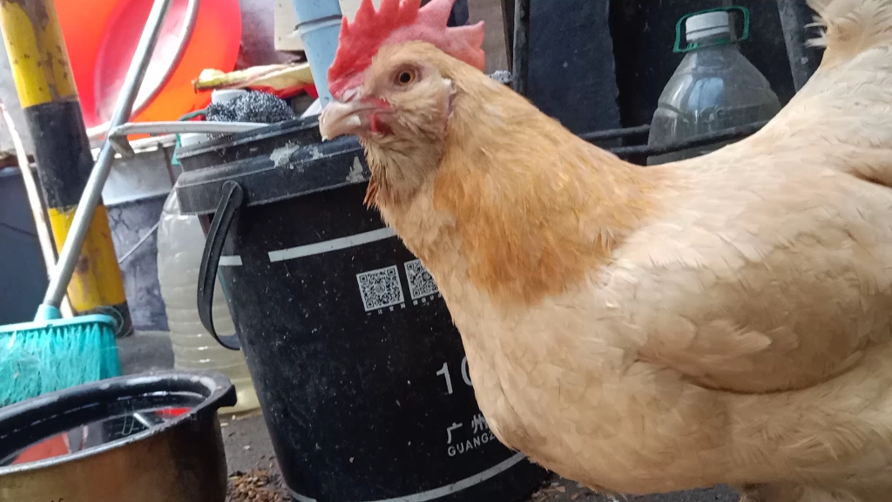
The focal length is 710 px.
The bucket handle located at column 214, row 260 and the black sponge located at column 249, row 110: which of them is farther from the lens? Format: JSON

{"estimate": "black sponge"}

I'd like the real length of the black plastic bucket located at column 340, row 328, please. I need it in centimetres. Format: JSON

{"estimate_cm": 28.7}

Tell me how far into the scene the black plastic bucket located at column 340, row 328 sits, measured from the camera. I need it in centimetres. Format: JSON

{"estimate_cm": 47.9}

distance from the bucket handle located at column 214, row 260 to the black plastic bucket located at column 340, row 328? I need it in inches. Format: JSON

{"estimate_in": 3.6}

